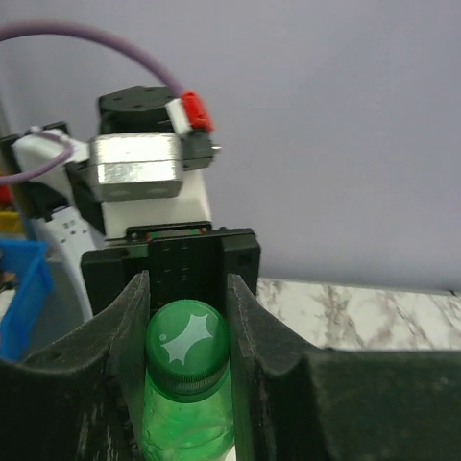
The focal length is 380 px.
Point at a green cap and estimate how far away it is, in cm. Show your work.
Position in the image: (187, 340)
Edges: (187, 300), (187, 401)
Span in pixels = 401 - 300 = 101 px
True span ≈ 3.2 cm
Distance = focal length * true span / span in pixels = 380 * 3.2 / 101 = 12.0 cm
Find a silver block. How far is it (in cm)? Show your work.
Position in the image: (132, 165)
Edges: (88, 169), (181, 164)
Span in pixels = sqrt((181 - 88)^2 + (169 - 164)^2) = 93 px
True span ≈ 4.1 cm
Distance = focal length * true span / span in pixels = 380 * 4.1 / 93 = 16.8 cm
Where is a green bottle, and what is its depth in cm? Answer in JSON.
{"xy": [187, 398], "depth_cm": 11.9}
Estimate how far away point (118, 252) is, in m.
0.196
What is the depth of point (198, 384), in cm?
11.5
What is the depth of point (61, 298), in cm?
79.8
